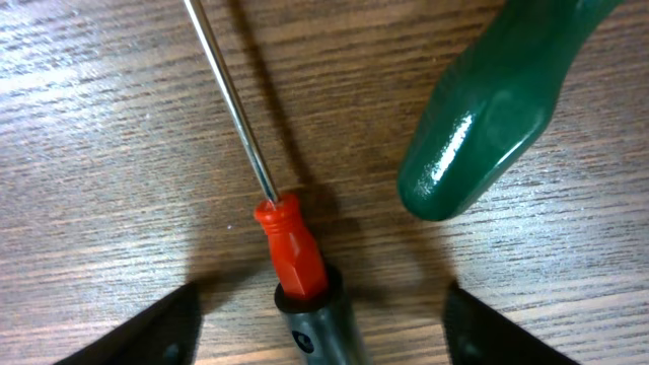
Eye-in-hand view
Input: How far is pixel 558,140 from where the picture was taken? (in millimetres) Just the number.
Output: 76
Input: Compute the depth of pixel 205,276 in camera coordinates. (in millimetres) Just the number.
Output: 92
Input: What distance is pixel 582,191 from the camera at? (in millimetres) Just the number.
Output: 81
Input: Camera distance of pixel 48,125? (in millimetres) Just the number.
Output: 75
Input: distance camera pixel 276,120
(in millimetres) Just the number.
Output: 74
